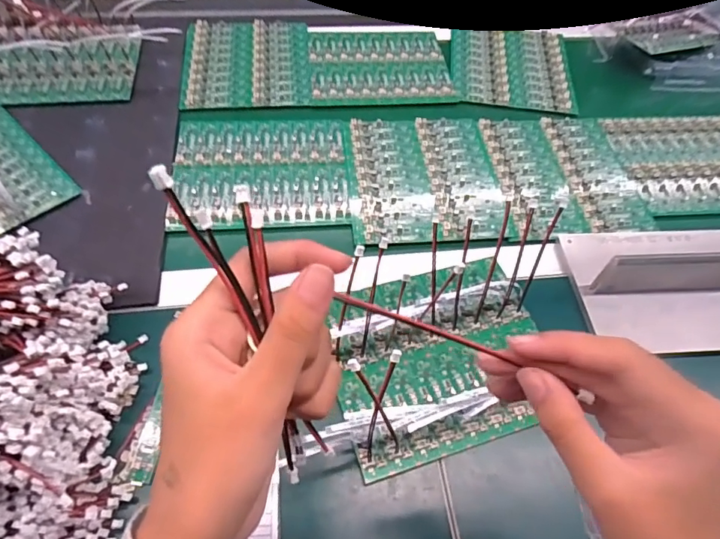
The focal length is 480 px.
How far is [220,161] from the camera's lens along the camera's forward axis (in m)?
0.553

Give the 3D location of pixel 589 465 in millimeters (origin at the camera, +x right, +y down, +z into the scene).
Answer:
(91, 77, 189)

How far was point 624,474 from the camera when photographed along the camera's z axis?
0.605 ft

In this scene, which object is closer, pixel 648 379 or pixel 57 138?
pixel 648 379

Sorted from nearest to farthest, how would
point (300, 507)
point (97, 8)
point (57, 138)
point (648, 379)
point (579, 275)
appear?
point (648, 379) < point (300, 507) < point (579, 275) < point (57, 138) < point (97, 8)

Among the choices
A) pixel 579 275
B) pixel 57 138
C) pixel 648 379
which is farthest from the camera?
pixel 57 138

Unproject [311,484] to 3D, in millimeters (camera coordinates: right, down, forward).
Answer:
(-37, 165, 367)

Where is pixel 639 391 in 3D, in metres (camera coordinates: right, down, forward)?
(0.110, 0.048, 0.188)

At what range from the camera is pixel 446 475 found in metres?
0.379

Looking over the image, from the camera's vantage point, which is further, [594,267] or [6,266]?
[594,267]

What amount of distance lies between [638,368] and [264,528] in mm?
284

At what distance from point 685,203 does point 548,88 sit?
0.233m

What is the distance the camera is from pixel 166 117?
0.596 meters

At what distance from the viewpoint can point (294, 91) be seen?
0.631 metres

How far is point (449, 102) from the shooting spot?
24.92 inches

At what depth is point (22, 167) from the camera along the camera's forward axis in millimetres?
530

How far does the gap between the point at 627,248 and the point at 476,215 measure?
0.157 metres

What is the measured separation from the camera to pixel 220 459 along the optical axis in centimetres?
16.7

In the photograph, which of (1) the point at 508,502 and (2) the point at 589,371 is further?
(1) the point at 508,502

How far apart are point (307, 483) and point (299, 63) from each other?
54.2cm

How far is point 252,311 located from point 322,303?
0.108 ft

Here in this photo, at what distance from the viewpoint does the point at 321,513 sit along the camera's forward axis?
0.360 meters

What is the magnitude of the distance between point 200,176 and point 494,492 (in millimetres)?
433
